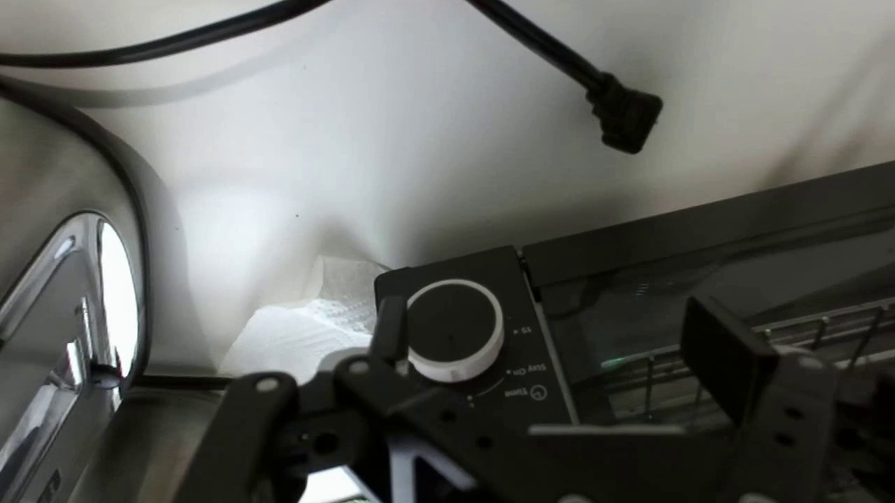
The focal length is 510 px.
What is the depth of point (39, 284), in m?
0.156
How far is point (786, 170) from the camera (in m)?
0.270
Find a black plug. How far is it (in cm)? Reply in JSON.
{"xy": [626, 107], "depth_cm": 20.1}
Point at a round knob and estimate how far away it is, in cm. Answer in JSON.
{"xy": [455, 313], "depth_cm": 20.0}
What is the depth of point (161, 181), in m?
0.226
